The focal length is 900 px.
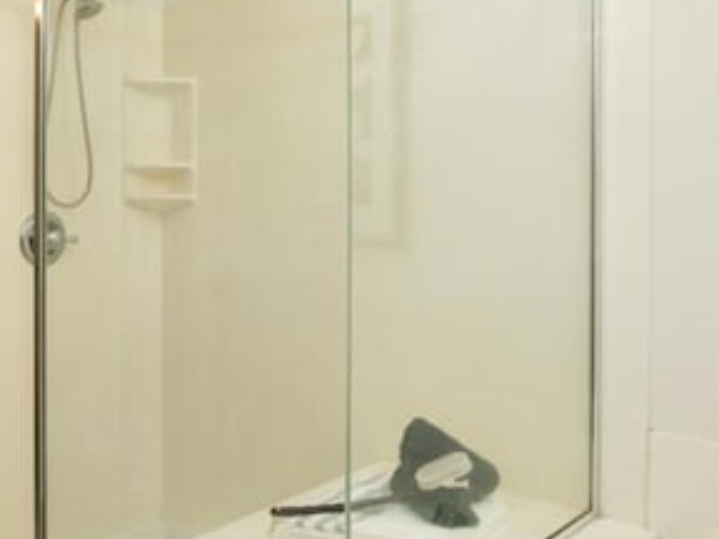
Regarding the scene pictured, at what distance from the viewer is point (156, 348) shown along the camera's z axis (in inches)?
87.5

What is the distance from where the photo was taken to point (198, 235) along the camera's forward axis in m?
2.09

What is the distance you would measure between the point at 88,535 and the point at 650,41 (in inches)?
67.0

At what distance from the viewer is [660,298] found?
2.13 m

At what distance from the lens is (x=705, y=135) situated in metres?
2.05

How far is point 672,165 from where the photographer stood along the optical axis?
209 centimetres

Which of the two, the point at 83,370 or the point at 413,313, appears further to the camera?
the point at 83,370

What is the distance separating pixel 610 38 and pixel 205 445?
131cm

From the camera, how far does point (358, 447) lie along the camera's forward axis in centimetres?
163

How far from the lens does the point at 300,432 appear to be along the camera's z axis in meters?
1.85

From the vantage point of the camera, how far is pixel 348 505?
1.59 meters

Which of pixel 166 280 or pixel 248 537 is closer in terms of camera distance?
pixel 248 537

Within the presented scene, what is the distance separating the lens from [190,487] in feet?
6.79

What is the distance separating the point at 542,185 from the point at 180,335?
0.91m

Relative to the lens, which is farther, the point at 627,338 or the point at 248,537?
the point at 627,338

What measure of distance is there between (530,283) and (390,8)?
719 mm

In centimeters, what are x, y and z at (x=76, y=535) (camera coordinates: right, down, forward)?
(-69, 65, 211)

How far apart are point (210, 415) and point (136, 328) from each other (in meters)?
0.30

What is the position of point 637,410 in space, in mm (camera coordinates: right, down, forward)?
(607, 316, 2169)

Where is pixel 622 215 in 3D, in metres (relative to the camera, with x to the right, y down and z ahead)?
(0.57, -0.12, 2.15)

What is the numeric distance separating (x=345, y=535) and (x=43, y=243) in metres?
1.06
